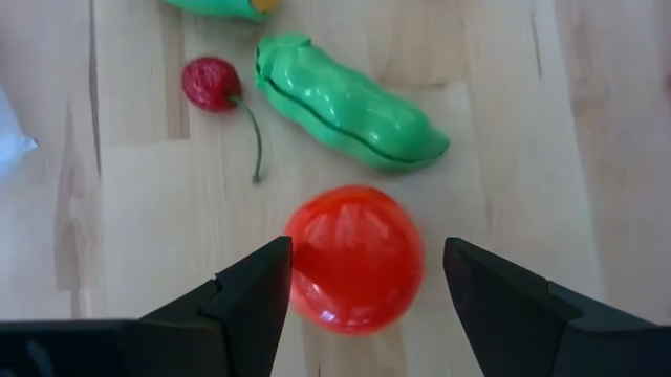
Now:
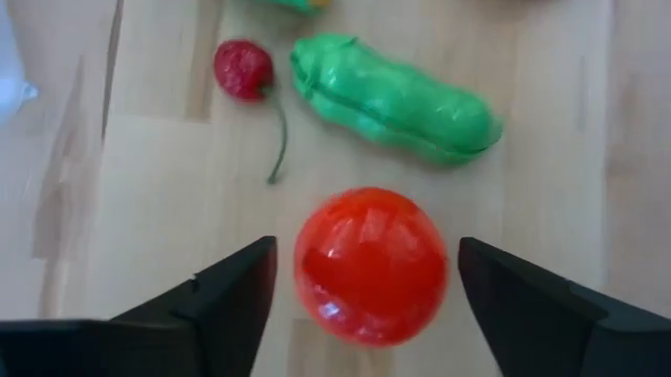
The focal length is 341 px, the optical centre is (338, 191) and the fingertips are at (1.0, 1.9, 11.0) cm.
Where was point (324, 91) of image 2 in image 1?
[281, 90]
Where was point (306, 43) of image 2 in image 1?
[264, 41]
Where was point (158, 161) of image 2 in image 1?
[152, 183]
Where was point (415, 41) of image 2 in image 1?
[366, 38]
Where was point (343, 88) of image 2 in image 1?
[298, 89]
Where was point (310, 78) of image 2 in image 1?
[263, 71]
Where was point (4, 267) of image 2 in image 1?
[36, 303]
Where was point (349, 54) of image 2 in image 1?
[300, 55]
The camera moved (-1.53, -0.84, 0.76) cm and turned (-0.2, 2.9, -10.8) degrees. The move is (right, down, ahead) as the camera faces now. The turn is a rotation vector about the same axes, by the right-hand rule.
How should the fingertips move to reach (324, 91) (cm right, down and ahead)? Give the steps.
Same point in image 1: (281, 90)
Lens distortion: small
With the camera's turn undone = (281, 90) rotated by (0.2, -2.9, 10.8) degrees = (283, 77)
Disparity in x = 283 - 324 = -41 px
Pixels from centre = 283 - 338 = -55 px
Depth = (focal length × move right - pixels from centre × move ahead) / disparity = (341 × (-1.53) - (-55) × 0.76) / (-41) = (-521.73 - (-41.8)) / (-41) = -479.93 / (-41) = 11.7 cm
Right of the camera = (x - centre x) × depth / focal length = (324 - 338) × 11.7 / 341 = -0.5 cm
Down from the camera = (y - centre y) × depth / focal length = (91 - 191) × 11.7 / 341 = -3.4 cm
Offset = (right, down, depth) - fingertips = (-0.5, -3.4, 11.7) - (1.0, 1.9, 11.0) = (-1.5, -5.3, 0.7) cm
Between the fingers? no
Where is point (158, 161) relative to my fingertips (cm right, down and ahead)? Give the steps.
Same point in image 1: (152, 183)
Lens distortion: small
With the camera's turn undone = (152, 183) rotated by (0.2, -2.9, 10.8) degrees = (134, 144)
Disparity in x = 134 - 158 = -24 px
Pixels from centre = 134 - 338 = -204 px
Depth = (focal length × move right - pixels from centre × move ahead) / disparity = (341 × (-1.53) - (-204) × 0.76) / (-24) = (-521.73 - (-155.04)) / (-24) = -366.69 / (-24) = 15.3 cm
Right of the camera = (x - centre x) × depth / focal length = (158 - 338) × 15.3 / 341 = -8.1 cm
Down from the camera = (y - centre y) × depth / focal length = (161 - 191) × 15.3 / 341 = -1.3 cm
Offset = (right, down, depth) - fingertips = (-8.1, -1.3, 15.3) - (1.0, 1.9, 11.0) = (-9.1, -3.2, 4.3) cm
Between the fingers? no
